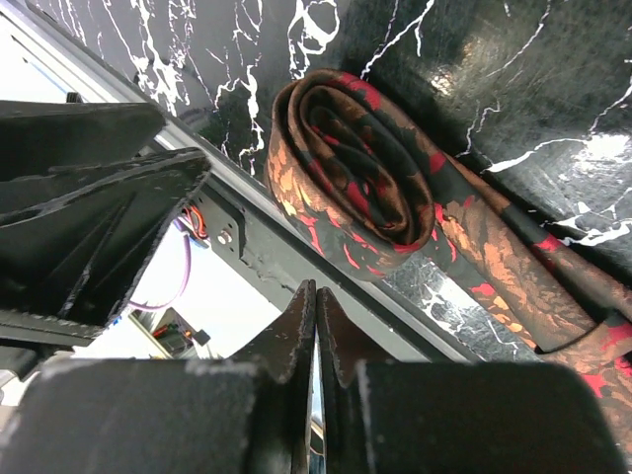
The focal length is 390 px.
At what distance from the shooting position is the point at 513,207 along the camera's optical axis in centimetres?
15.9

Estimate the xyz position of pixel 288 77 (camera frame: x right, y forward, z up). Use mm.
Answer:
(-17, 206, 88)

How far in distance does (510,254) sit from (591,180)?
0.040 meters

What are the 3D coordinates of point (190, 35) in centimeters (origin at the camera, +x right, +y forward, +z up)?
(-8.1, 24.0, 12.9)

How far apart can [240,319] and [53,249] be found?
0.431m

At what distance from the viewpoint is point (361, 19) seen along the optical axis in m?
0.159

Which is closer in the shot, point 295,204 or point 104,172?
point 104,172

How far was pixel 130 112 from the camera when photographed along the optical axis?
0.164 metres

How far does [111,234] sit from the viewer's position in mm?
138

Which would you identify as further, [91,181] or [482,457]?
[91,181]

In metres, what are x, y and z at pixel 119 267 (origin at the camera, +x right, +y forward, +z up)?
(-0.080, 0.153, -0.010)

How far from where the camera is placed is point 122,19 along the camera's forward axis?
0.280 metres

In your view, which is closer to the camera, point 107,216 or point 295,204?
point 107,216

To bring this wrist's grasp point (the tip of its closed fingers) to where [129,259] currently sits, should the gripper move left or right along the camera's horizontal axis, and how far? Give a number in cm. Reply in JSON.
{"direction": "left", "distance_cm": 7.4}

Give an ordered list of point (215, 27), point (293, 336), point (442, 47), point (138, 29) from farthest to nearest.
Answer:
point (138, 29) > point (215, 27) > point (442, 47) > point (293, 336)

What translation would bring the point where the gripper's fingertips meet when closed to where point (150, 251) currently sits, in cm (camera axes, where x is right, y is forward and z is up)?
(-6.6, 0.6, 1.5)

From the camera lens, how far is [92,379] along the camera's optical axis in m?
0.033

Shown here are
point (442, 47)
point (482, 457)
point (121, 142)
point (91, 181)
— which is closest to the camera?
point (482, 457)

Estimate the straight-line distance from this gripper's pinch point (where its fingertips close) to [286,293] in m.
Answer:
0.228

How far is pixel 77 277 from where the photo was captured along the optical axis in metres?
0.132

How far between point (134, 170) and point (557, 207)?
16.1cm

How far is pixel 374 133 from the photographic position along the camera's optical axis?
17.6 centimetres

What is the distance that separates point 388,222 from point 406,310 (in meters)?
0.122

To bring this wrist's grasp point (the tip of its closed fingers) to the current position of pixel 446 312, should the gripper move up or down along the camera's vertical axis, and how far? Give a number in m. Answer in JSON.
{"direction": "down", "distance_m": 0.024}

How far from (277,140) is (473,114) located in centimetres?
8.0

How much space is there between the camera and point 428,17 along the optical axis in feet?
0.463

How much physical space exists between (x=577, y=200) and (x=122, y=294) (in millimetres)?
178
